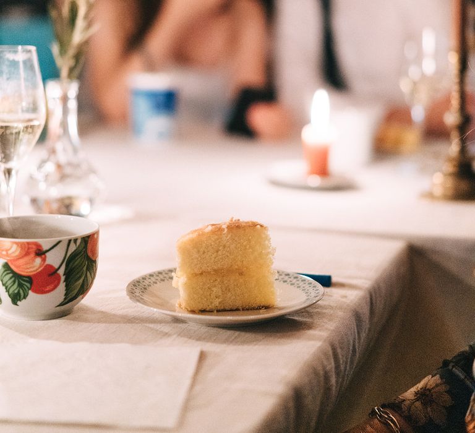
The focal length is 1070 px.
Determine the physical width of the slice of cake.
0.08 m
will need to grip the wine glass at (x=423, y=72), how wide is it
0.07 m
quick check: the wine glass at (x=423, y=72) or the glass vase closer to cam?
the glass vase
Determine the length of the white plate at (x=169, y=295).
0.16 m
